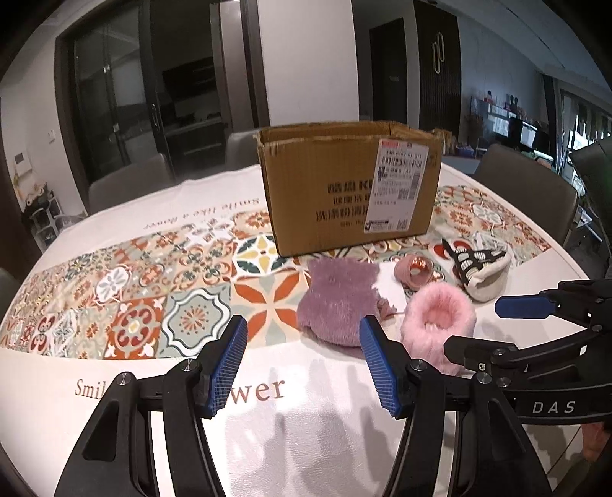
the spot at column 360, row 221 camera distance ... 29.4 cm
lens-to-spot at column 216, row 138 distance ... 278.5 cm
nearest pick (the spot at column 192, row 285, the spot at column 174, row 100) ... The spot at column 192, row 285
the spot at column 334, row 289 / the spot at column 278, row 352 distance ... 7.9 cm
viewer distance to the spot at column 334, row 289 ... 21.7 cm
